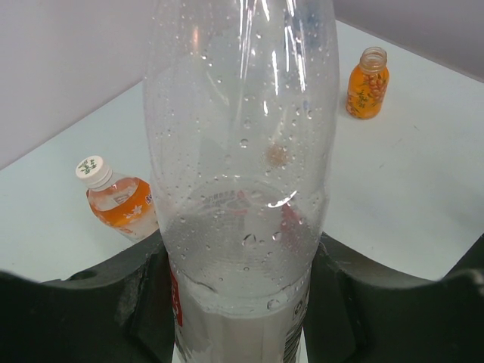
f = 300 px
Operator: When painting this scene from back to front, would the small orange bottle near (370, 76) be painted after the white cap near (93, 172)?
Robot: no
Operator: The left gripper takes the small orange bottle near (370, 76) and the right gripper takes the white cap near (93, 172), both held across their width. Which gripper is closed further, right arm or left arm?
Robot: right arm
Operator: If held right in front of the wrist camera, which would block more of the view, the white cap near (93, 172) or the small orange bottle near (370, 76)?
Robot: the small orange bottle
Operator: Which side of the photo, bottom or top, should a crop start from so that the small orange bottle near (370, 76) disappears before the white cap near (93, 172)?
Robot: top
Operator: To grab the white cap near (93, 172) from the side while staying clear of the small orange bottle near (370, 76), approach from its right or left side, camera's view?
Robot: left
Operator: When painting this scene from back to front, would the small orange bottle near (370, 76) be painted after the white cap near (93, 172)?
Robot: no
